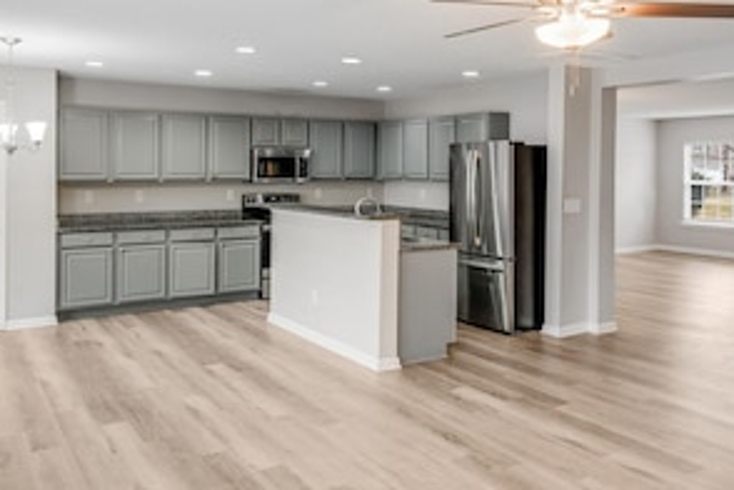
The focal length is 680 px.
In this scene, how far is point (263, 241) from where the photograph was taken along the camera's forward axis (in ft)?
25.2

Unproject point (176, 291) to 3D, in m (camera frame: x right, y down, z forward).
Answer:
(-2.01, 0.46, 7.15)

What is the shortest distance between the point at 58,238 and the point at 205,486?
410 cm

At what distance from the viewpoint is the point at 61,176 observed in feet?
22.3

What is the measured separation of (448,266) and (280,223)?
5.82 feet

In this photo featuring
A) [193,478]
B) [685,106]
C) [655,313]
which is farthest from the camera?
[685,106]

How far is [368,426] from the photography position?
13.2ft

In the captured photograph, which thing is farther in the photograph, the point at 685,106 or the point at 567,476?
the point at 685,106

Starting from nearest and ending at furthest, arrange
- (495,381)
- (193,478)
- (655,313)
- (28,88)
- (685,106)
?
(193,478)
(495,381)
(28,88)
(655,313)
(685,106)

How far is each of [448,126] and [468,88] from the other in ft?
1.60

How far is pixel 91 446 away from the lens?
374 centimetres

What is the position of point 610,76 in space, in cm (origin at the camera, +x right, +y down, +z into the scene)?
(221, -154, 602)

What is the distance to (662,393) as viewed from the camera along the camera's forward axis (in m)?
4.70

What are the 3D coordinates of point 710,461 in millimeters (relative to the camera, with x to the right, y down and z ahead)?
(1781, 1105, 3640)

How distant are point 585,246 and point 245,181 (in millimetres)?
3892

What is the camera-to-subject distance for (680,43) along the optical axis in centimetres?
494

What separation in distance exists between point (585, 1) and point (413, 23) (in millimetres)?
1740

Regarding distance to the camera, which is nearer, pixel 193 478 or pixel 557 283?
pixel 193 478

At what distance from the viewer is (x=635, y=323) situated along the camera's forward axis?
6.86 meters

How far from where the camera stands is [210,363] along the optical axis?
5253 millimetres

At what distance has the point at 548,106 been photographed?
647 centimetres

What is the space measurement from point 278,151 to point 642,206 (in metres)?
7.42

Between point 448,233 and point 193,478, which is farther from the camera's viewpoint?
point 448,233
